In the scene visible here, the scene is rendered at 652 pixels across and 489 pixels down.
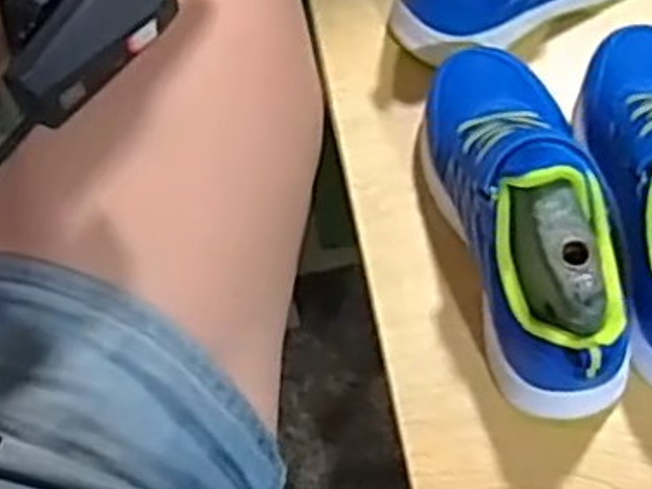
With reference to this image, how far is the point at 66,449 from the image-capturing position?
44.4cm

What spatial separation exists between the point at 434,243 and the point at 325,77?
12.4 centimetres

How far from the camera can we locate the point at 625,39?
54.4 centimetres

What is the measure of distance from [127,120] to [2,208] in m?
0.07

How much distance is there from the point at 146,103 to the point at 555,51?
10.12 inches

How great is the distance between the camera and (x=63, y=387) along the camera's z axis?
0.45m

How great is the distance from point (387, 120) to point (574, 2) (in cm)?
13.6

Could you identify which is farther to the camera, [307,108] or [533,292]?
[307,108]

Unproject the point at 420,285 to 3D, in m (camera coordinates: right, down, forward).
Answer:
(0.050, 0.022, 0.528)

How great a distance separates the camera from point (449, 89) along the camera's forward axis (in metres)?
0.54

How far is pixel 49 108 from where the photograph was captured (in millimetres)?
375

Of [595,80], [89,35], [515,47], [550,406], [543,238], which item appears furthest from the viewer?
[515,47]

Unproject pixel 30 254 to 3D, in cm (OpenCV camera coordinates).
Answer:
(-13.8, 0.4, 47.3)

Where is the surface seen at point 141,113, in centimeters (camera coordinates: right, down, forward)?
(-8.9, -6.4, 48.7)

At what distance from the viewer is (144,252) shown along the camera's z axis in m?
0.48

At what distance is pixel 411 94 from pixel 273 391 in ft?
0.62

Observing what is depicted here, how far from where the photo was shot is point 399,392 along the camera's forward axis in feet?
1.65

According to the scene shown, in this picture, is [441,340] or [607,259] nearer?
[607,259]

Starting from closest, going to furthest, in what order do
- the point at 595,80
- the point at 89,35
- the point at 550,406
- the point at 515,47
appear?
the point at 89,35
the point at 550,406
the point at 595,80
the point at 515,47

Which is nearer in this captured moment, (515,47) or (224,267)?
(224,267)

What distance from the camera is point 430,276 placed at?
52.9 cm

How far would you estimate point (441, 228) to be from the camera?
0.55 m

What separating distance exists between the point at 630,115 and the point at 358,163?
0.15m
